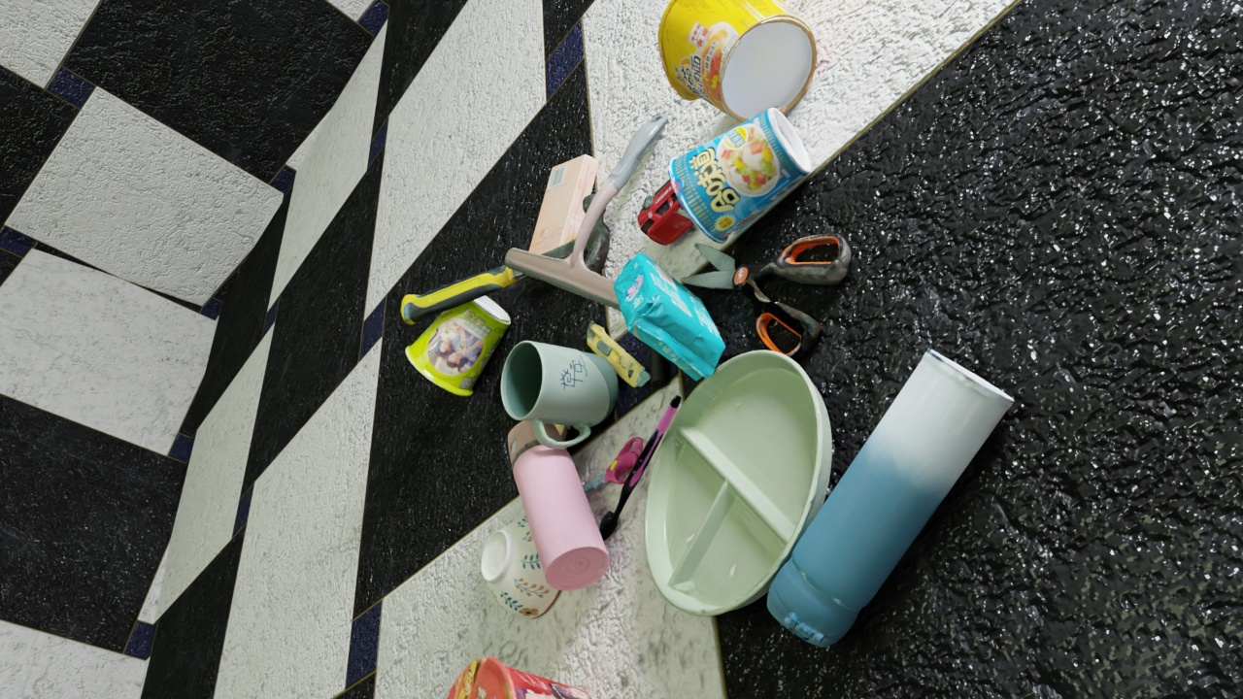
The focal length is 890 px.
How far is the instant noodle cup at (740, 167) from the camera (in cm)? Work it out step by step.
Edge pixels: (682, 207), (804, 144)
Actual span across the view ≈ 13.0 cm
Span in pixels = √((804 − 682)² + (207 − 144)²) = 137 px
Depth = focal length × actual span / span in pixels = 890 × 13.0 / 137 = 84.5 cm
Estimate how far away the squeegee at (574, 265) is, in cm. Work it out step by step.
Edge pixels: (661, 115), (611, 307)
Actual span across the view ≈ 23.7 cm
Span in pixels = √((661 − 611)² + (307 − 115)²) = 198 px
Depth = focal length × actual span / span in pixels = 890 × 23.7 / 198 = 106.5 cm
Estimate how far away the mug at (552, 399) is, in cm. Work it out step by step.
Edge pixels: (500, 394), (617, 394)
Actual span across the view ≈ 12.5 cm
Span in pixels = 617 − 500 = 117 px
Depth = focal length × actual span / span in pixels = 890 × 12.5 / 117 = 95.1 cm
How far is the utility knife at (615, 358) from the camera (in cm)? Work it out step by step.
Edge pixels: (587, 329), (645, 385)
Actual span across the view ≈ 8.9 cm
Span in pixels = √((645 − 587)² + (385 − 329)²) = 81 px
Depth = focal length × actual span / span in pixels = 890 × 8.9 / 81 = 97.8 cm
